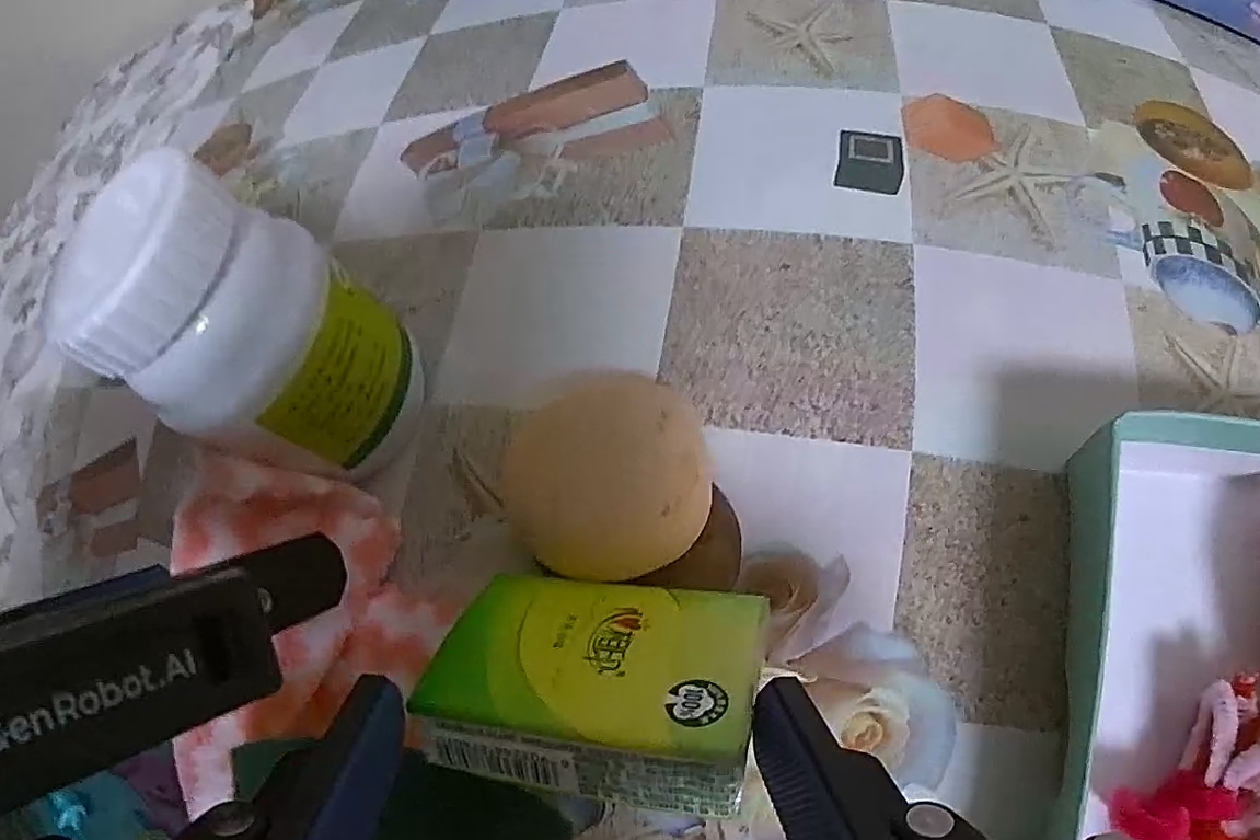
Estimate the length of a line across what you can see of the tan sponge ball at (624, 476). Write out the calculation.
Physical span ≈ 4.8 cm
Edges: (500, 476), (711, 476)
Apparent span = 711 − 500 = 211 px
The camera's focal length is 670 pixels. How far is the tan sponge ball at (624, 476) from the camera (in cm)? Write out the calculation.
Distance from the camera = focal length × physical span ÷ apparent span = 670 × 4.8 ÷ 211 = 15.2 cm
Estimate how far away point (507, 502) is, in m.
0.154
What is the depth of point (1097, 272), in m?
0.136
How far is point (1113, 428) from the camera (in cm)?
10.1
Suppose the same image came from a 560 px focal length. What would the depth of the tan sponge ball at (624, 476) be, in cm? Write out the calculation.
Distance from the camera = focal length × physical span ÷ apparent span = 560 × 4.8 ÷ 211 = 12.7 cm
